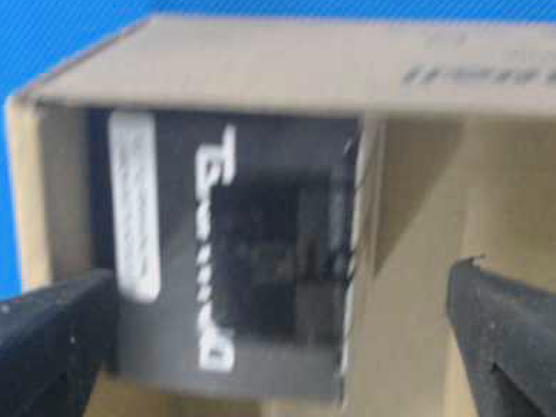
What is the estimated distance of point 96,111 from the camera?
164 mm

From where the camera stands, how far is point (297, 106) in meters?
0.147

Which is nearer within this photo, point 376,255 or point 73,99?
point 73,99

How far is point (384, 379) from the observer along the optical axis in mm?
225

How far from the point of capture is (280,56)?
0.175m

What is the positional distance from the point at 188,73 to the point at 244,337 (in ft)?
0.162

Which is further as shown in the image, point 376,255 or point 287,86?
point 376,255

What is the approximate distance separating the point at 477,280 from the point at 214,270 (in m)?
0.049

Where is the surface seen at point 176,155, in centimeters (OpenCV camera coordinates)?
(-1.8, -0.9, 16.3)

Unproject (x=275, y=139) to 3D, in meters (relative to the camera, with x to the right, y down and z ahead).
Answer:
(0.000, -0.012, 0.158)

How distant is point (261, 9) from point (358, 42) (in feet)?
0.103

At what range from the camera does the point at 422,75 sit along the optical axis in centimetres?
15.9

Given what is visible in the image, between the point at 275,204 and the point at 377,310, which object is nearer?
the point at 275,204

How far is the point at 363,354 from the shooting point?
0.734 feet

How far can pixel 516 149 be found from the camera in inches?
7.85

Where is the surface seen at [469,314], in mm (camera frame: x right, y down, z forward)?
(30, 17, 148)

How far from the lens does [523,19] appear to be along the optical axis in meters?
0.198

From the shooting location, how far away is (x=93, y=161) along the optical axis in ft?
0.550

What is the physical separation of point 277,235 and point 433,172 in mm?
54

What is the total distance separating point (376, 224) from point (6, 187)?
0.092m
